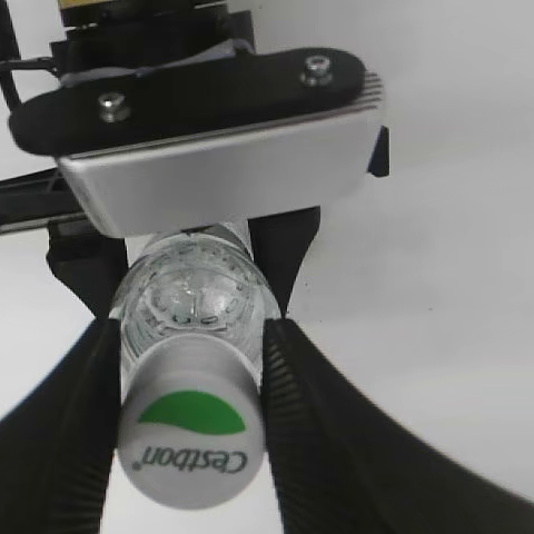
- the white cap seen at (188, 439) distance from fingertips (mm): 18
